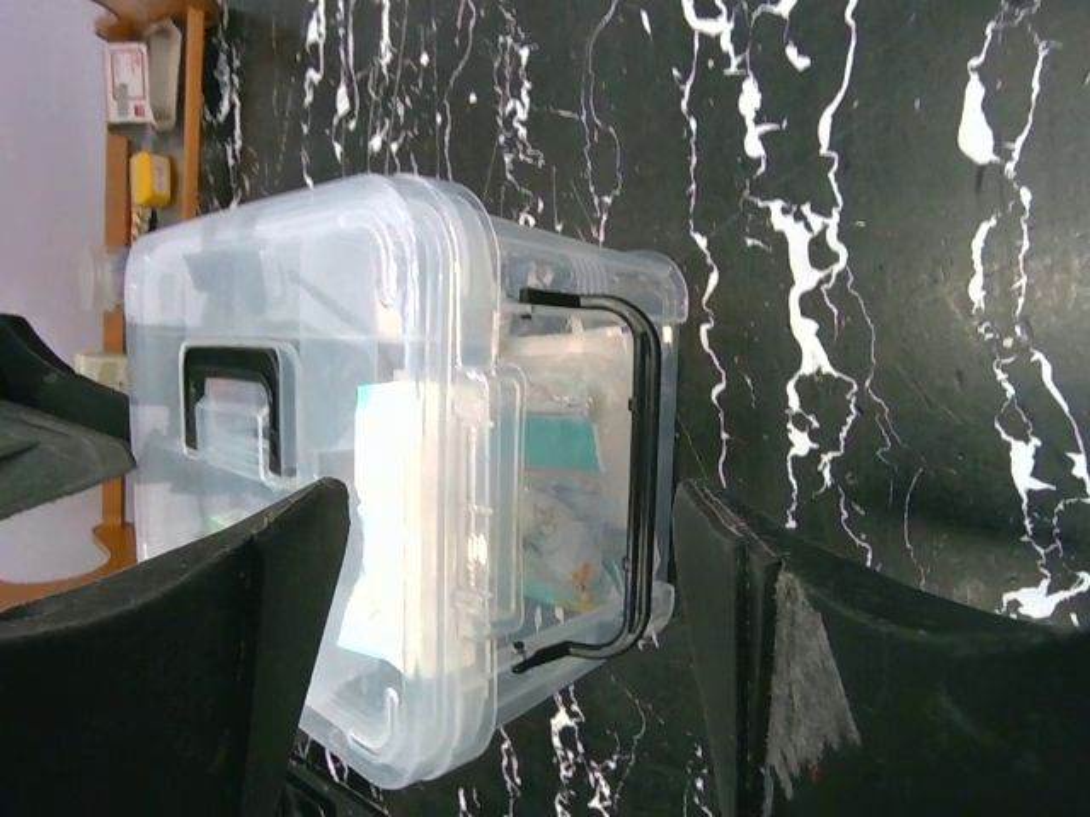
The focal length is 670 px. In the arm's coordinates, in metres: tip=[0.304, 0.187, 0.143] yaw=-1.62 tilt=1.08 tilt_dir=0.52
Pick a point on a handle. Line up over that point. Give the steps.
Handle: at (644, 404)
Spot straight below the gripper: (658, 467)
Error right in the picture ≈ -0.004 m
Error up in the picture ≈ 0.018 m
Picture right, in the arm's axes = (cos(yaw), sin(yaw)) = (cos(-1.62), sin(-1.62)) = (-0.049, -0.999)
Picture up, in the arm's axes = (-sin(yaw), cos(yaw)) = (0.999, -0.049)
Move = error right × picture right + error up × picture up = -0.004 × (-0.049, -0.999) + 0.018 × (0.999, -0.049) = (0.018, 0.003) m
Target = tip + move = (0.304, 0.187) + (0.018, 0.003) = (0.322, 0.190) m
Distance to move = √(0.018² + 0.003²) = 0.018 m
Lined up already (within 0.02 m)? 0.018 < 0.02, so yes
